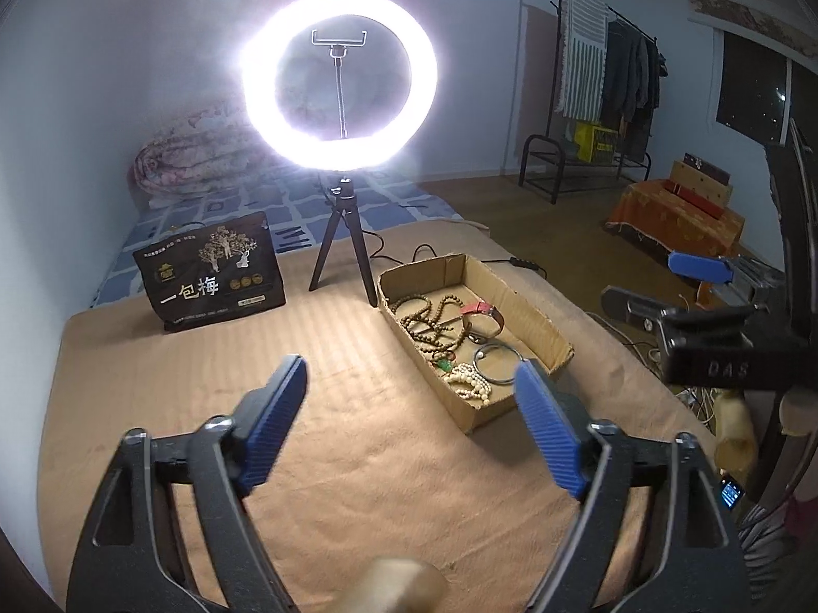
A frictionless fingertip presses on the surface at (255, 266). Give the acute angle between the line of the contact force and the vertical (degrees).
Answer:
approximately 72 deg
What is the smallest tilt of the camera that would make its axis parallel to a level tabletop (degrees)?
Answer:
approximately 40 deg
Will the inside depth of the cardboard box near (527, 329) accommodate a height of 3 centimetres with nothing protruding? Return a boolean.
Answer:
true
